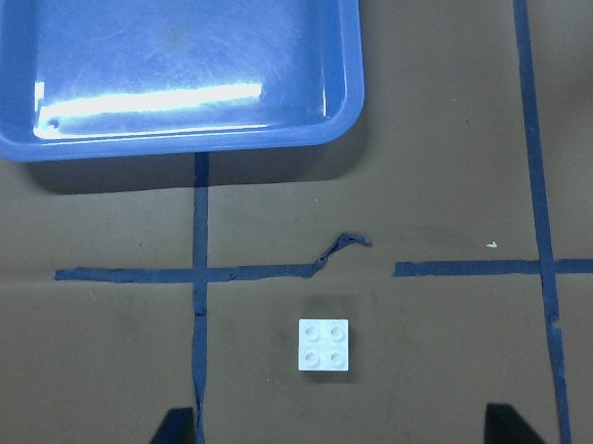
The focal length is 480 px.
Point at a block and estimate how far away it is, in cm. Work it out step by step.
Position in the image: (322, 337)
Opposite edges: (323, 319), (323, 370)
Size in pixels = 370 - 319 = 51 px
Real size ≈ 3.2 cm
Depth = focal length × real size / size in pixels = 480 × 3.2 / 51 = 30.1 cm
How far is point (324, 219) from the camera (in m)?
0.332
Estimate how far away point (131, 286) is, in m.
0.328
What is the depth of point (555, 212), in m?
0.331
